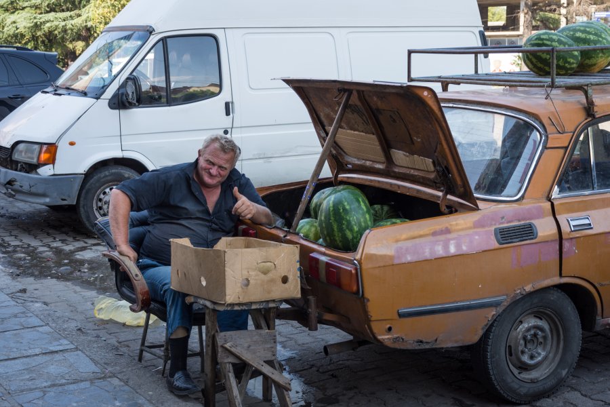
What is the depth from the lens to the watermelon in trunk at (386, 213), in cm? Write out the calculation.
Opposite edges: (373, 220), (398, 213)
True size across the view ≈ 16.9 cm
Size in the image = √((398 − 373)² + (220 − 213)²) = 26 px
Focal length ≈ 780 px
Distance = focal length × true size ÷ size in the image = 780 × 16.9 ÷ 26 = 507.0 cm
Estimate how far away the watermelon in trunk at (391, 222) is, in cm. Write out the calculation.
Opposite edges: (373, 226), (408, 220)
True size across the view ≈ 22.3 cm
Size in the image = √((408 − 373)² + (226 − 220)²) = 36 px
Distance = focal length × true size ÷ size in the image = 780 × 22.3 ÷ 36 = 483.2 cm
